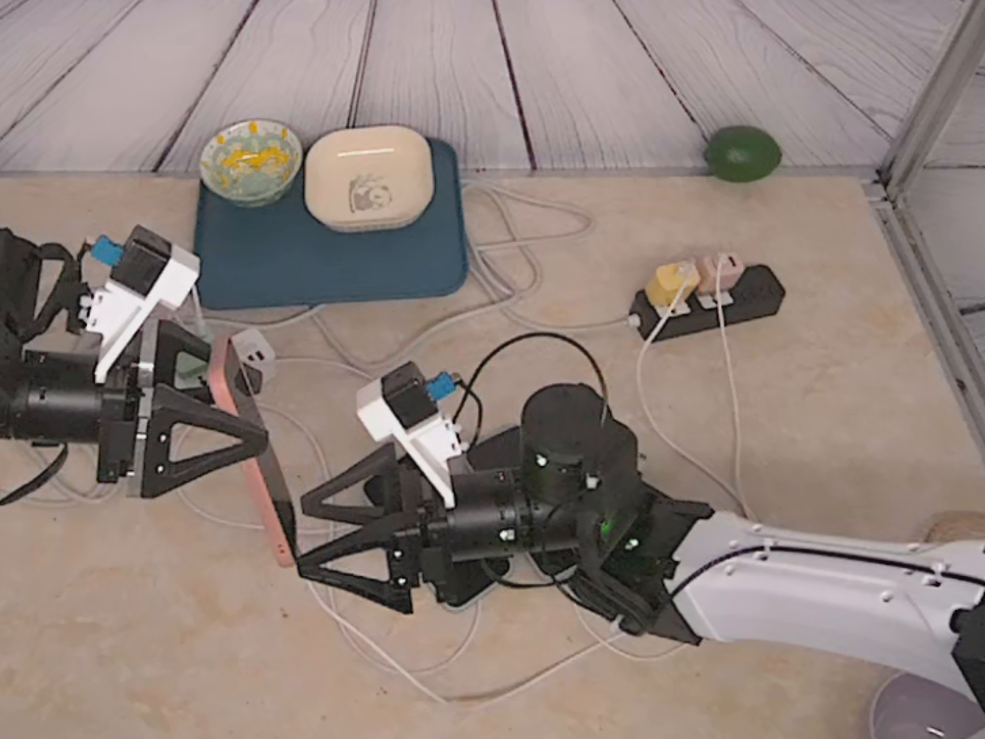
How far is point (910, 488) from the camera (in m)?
0.97
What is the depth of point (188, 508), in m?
0.95
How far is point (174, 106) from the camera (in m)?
1.20
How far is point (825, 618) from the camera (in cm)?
53.6
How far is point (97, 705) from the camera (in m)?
0.84
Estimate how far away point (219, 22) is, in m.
1.11
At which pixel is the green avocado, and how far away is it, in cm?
(734, 154), 121.0 cm
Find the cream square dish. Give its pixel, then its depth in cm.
(355, 179), 119.3 cm
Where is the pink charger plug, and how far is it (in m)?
(724, 269), 1.049 m
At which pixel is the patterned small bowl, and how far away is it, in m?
(246, 163), 1.210 m
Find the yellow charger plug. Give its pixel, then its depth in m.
(669, 285), 1.048 m
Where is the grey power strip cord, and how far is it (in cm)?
(579, 223), 118.7 cm
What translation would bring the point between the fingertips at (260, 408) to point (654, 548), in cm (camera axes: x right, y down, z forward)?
24.7, 8.2, -3.3
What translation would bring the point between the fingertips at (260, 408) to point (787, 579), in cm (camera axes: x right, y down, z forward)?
29.7, 7.6, -11.2
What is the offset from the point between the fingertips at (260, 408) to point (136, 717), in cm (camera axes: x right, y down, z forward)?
-11.7, 27.9, 17.0
